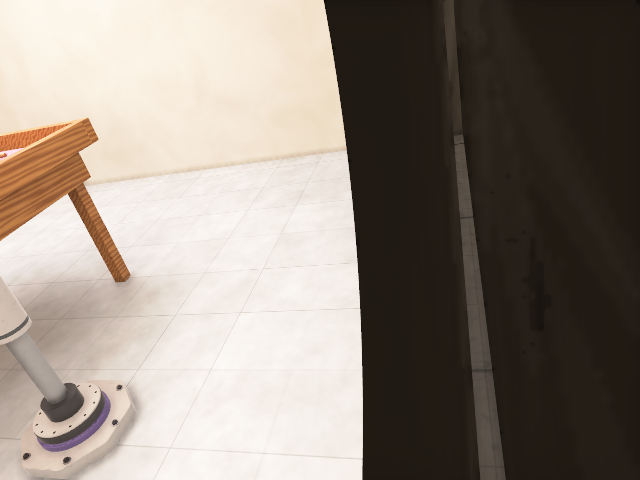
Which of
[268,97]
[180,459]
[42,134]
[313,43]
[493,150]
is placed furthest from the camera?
[268,97]

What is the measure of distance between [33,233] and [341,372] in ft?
9.18

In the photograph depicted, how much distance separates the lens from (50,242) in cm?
314.4

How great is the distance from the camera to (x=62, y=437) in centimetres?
148.6

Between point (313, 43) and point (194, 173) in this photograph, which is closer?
point (313, 43)

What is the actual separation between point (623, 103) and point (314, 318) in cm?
174.3

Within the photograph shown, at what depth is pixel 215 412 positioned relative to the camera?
156.1 centimetres

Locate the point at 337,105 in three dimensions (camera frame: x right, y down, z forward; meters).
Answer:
(0.120, -0.922, 3.233)

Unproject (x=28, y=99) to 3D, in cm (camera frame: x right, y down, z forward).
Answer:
(-229.6, -110.7, 371.6)

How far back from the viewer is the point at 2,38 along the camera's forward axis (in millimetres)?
3480

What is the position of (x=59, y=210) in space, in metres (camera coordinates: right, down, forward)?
(-2.022, -0.229, 3.662)

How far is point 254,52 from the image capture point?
3.16 meters

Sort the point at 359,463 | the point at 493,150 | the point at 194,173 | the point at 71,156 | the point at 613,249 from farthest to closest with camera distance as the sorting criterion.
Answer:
the point at 194,173 > the point at 71,156 > the point at 359,463 > the point at 493,150 > the point at 613,249

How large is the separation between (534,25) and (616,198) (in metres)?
0.19

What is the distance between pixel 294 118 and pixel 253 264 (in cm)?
142.9

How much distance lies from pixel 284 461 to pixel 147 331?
97.2 cm

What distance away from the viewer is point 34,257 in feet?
9.81

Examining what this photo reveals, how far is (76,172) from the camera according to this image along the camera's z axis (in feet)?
7.04

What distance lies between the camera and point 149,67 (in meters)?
3.37

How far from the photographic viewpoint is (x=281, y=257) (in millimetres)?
2317

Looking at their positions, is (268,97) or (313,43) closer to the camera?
(313,43)

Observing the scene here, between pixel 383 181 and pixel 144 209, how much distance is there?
3480 millimetres

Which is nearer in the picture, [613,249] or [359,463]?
[613,249]
